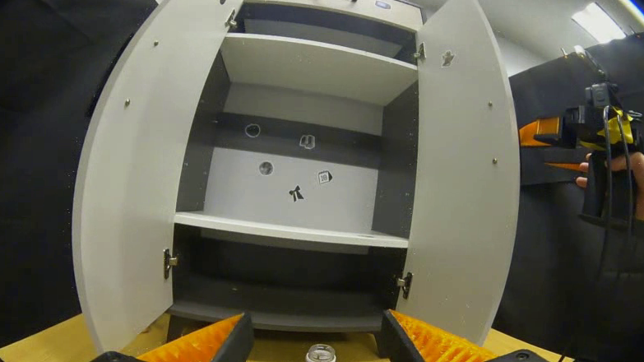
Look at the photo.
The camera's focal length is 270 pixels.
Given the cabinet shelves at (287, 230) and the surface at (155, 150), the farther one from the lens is the cabinet shelves at (287, 230).
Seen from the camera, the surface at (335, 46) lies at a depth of 0.510 meters.
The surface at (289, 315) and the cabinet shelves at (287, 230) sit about 0.199 meters from each other.
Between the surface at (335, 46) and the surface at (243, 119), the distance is 0.336 meters.
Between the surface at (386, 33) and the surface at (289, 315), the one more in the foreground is the surface at (289, 315).
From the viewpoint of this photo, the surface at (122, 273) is 0.216 meters away.
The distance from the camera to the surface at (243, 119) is 0.693 meters.
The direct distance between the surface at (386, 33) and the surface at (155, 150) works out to 0.628 meters.
